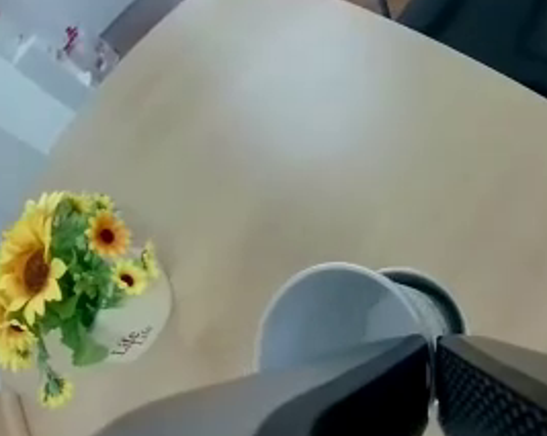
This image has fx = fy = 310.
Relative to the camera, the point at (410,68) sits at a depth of 289 mm.
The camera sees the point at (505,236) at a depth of 194 mm.
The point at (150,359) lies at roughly 360 mm from the camera.
